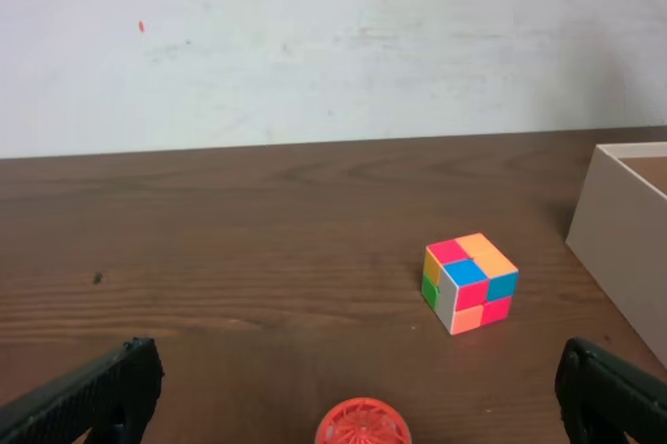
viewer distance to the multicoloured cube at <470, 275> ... 29.1 centimeters
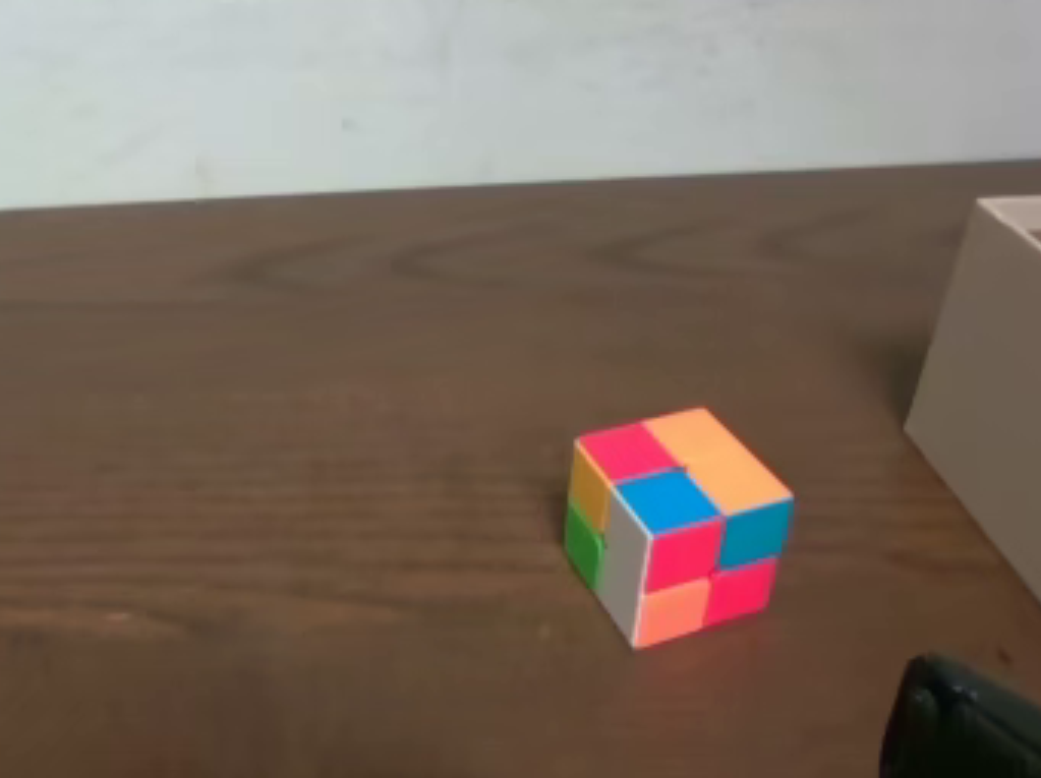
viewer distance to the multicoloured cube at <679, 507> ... 29.2 centimeters
